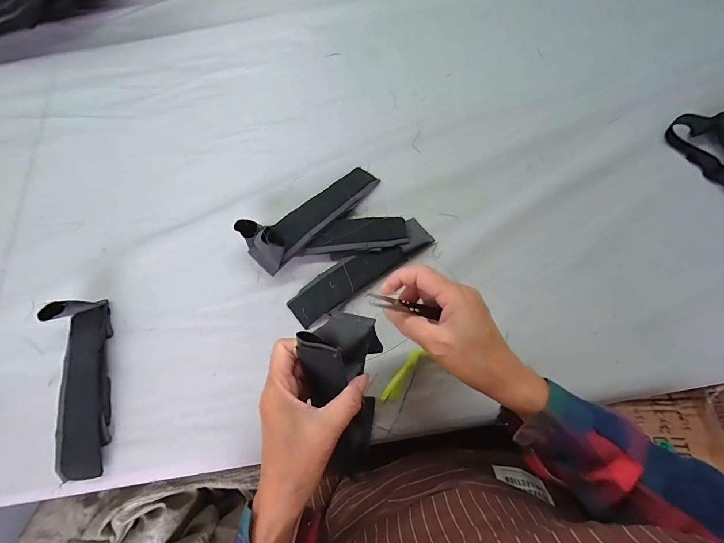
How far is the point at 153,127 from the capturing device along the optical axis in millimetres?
557

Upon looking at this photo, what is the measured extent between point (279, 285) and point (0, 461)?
1.171 ft

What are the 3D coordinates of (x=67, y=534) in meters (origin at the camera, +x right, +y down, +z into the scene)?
(-0.619, 0.552, 0.708)

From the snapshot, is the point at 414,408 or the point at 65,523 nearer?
the point at 414,408

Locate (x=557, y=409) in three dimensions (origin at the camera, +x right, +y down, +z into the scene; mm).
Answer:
(151, 106, 260)

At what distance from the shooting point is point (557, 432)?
25.7 cm

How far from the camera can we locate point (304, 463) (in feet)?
0.793

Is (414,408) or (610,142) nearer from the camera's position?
(414,408)

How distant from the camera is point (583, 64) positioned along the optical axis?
51.0 cm

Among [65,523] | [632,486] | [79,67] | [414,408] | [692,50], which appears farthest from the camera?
[65,523]

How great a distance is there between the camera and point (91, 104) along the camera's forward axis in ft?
1.864

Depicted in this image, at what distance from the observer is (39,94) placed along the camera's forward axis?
1.905 feet

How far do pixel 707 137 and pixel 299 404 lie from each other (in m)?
0.619

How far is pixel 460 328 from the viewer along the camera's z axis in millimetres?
262

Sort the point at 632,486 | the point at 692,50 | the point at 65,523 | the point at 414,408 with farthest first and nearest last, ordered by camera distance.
the point at 65,523
the point at 692,50
the point at 414,408
the point at 632,486

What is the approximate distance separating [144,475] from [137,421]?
5.6 cm

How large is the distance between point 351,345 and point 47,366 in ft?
1.296

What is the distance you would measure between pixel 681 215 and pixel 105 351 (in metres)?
0.737

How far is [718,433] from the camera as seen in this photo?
0.497m

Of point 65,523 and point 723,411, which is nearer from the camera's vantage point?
point 723,411

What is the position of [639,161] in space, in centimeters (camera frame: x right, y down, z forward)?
(39.0, -15.4, 47.4)

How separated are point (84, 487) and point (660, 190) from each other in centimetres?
77.1

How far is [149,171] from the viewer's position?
1.783 ft
